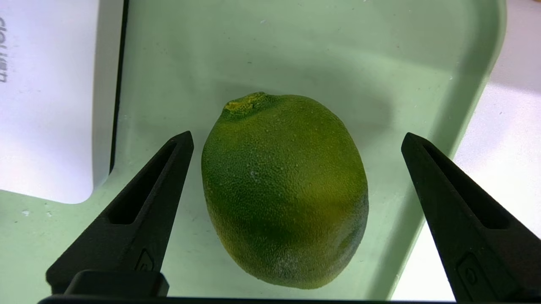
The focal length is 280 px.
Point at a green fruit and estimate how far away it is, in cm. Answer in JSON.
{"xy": [286, 186], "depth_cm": 8.1}
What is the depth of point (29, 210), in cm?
15.5
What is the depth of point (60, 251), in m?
0.16
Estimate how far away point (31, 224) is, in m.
0.16
